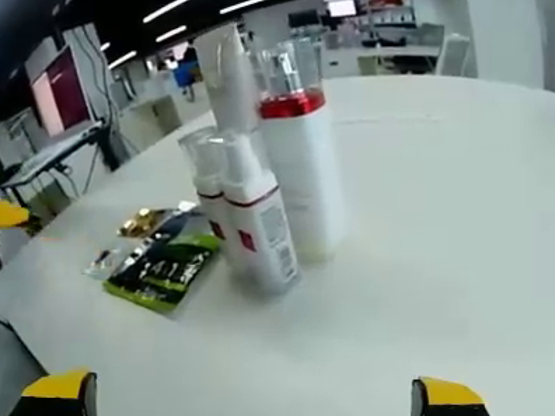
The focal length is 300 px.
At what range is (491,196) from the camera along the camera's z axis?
261 mm

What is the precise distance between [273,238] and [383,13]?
5.836m

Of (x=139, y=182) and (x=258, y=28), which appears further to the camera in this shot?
(x=258, y=28)

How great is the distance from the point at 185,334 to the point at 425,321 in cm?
17.3

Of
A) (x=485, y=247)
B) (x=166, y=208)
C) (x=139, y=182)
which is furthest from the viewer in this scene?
(x=139, y=182)

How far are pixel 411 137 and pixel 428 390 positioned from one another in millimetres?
418

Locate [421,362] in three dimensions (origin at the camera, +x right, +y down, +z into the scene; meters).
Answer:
(0.089, 0.087, 0.145)

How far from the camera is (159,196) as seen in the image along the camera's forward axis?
444 millimetres

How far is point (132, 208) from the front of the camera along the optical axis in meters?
0.435

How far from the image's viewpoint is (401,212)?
27.2 cm

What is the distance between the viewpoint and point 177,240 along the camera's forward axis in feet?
1.009

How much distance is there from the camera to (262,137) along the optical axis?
17.8 centimetres

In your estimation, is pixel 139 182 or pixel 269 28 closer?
pixel 139 182

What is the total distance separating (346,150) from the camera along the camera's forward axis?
42.7 cm

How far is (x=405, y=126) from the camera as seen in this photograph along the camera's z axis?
18.62 inches

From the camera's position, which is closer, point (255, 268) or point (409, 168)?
point (255, 268)

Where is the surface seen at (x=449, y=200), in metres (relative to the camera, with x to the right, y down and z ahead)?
(0.178, -0.012, 0.271)

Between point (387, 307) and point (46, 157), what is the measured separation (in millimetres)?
775

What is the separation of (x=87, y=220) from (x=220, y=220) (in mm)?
389

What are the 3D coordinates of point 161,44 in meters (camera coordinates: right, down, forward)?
(-2.060, -3.213, 4.729)

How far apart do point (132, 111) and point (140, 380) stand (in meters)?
4.051

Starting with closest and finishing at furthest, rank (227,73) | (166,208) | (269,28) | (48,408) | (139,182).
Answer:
1. (48,408)
2. (227,73)
3. (166,208)
4. (139,182)
5. (269,28)

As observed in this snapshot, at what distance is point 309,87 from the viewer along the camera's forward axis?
0.182 metres
